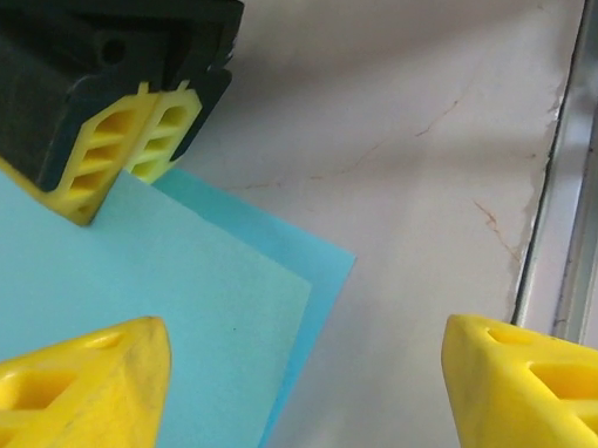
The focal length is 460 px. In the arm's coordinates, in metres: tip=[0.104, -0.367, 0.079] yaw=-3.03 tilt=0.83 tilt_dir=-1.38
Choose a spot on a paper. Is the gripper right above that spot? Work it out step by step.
Paper: pixel (17, 279)
Where the gripper would land: (322, 344)
Gap right in the picture ≈ -0.111 m
Gap up in the picture ≈ 0.023 m
Picture right, in the arm's axes = (cos(yaw), sin(yaw)) = (cos(-3.03), sin(-3.03)) = (-0.994, -0.111)
Picture up, in the arm's axes = (-sin(yaw), cos(yaw)) = (0.111, -0.994)
Move = gap right · picture right + gap up · picture up = -0.111 · (-0.994, -0.111) + 0.023 · (0.111, -0.994) = (0.113, -0.011) m
Goal = tip + move = (0.104, -0.367) + (0.113, -0.011) = (0.217, -0.378) m
Distance to move = √(0.113² + (-0.011)²) = 0.114 m
Lined up (within 0.02 m)? 0.114 ≥ 0.02, so no
